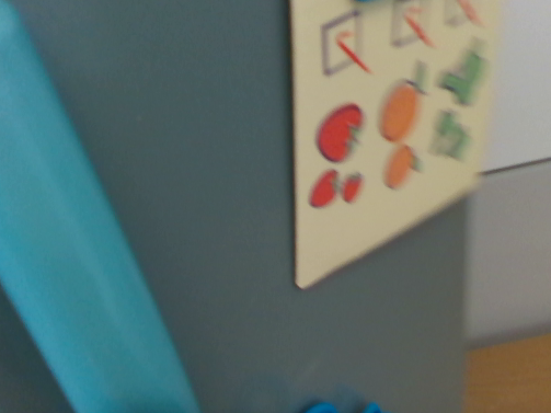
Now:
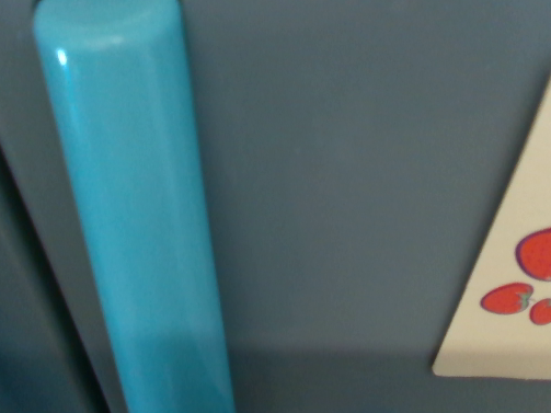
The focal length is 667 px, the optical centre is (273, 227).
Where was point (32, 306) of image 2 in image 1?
out of view
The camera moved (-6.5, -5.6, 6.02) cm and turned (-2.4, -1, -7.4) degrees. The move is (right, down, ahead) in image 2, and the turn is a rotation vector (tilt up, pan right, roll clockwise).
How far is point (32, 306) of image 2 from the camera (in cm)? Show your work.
Match in image 1: out of view, so can't triangulate
Depth ≈ 14.0 cm
